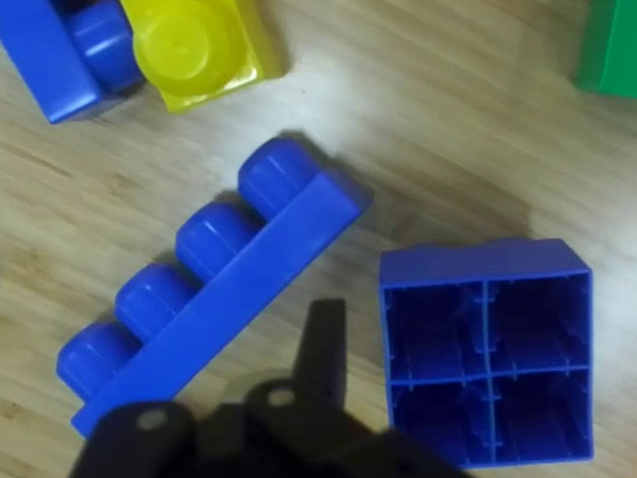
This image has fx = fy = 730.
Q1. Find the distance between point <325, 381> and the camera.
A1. roughly 5.0 inches

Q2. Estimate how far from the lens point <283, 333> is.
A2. roughly 11.2 inches

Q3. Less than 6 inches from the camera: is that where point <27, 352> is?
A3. nope

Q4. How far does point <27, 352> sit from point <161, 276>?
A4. roughly 3.0 inches

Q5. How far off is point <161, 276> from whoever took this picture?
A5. roughly 10.4 inches

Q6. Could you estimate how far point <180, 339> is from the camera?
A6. roughly 10.2 inches

